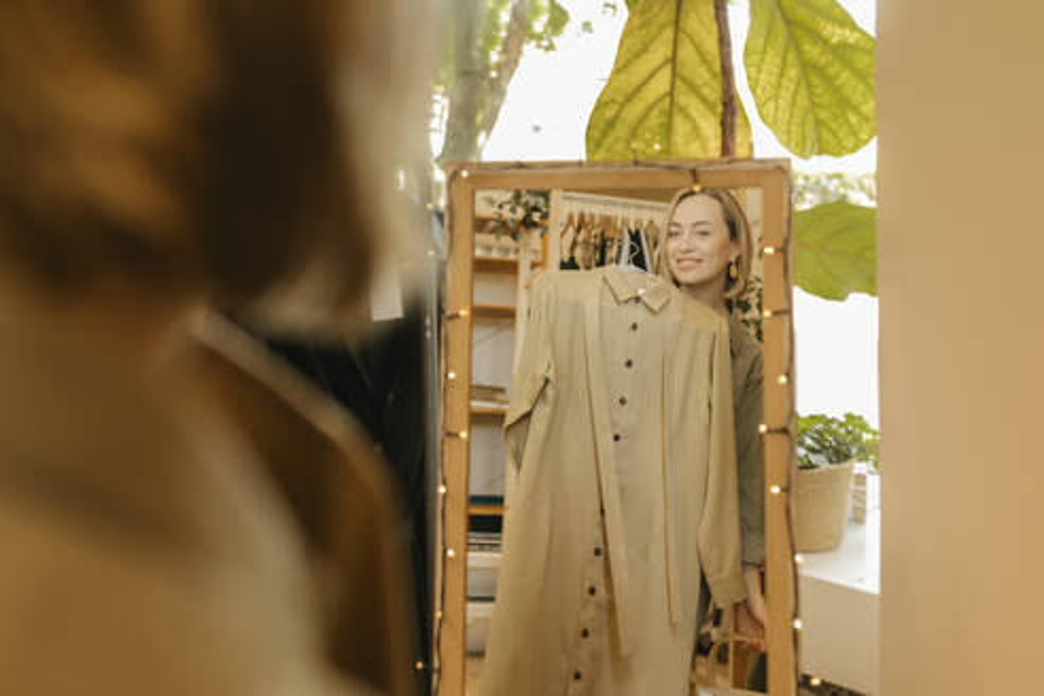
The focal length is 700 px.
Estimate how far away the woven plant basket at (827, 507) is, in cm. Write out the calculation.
Endpoints: (824, 465), (818, 553)
Actual size ≈ 17.2 cm
Size in pixels = √((824 - 818)² + (553 - 465)²) = 88 px
Distance = focal length × actual size / size in pixels = 700 × 17.2 / 88 = 136.8 cm
